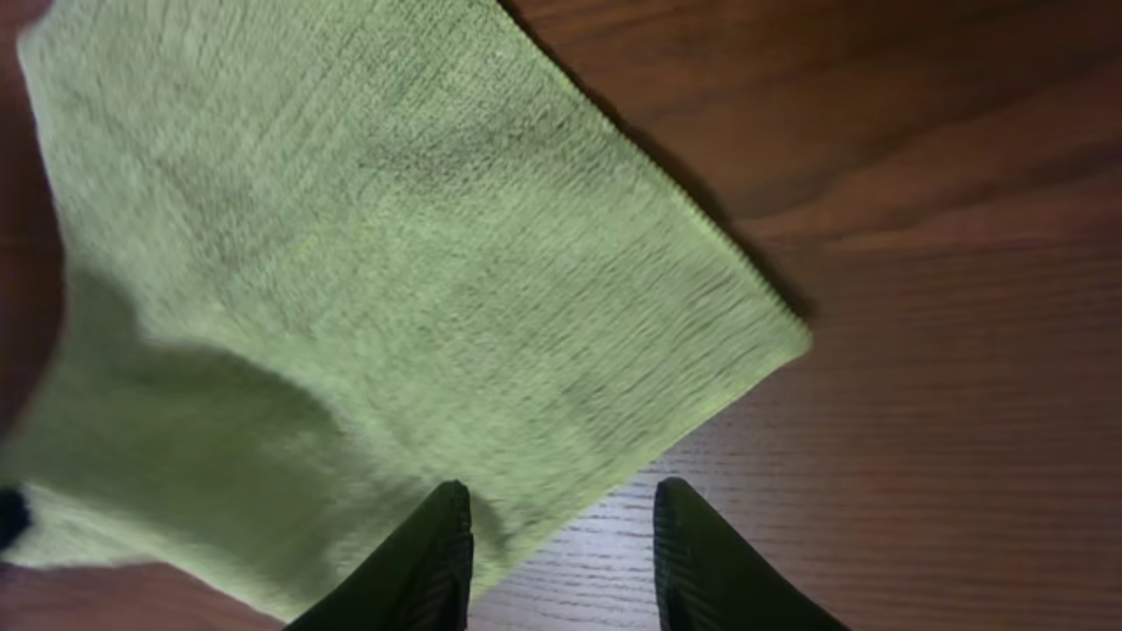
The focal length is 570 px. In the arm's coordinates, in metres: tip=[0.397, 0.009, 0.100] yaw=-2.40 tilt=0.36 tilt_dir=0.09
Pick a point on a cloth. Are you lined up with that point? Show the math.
Cloth: pixel (411, 295)
Spot straight below the gripper: (647, 348)
Gap right in the image ≈ -0.091 m
Gap up in the image ≈ 0.014 m
Image right, in the arm's axes = (cos(yaw), sin(yaw)) = (cos(-2.40), sin(-2.40)) = (-0.737, -0.675)
Image up, in the arm's axes = (-sin(yaw), cos(yaw)) = (0.675, -0.737)
Move = gap right * image right + gap up * image up = -0.091 * (-0.737, -0.675) + 0.014 * (0.675, -0.737) = (0.077, 0.051) m
Target = tip + move = (0.397, 0.009) + (0.077, 0.051) = (0.474, 0.060) m
Distance to move = sqrt(0.077^2 + 0.051^2) = 0.092 m
Lined up (within 0.02 m)? 0.092 >= 0.02, so no
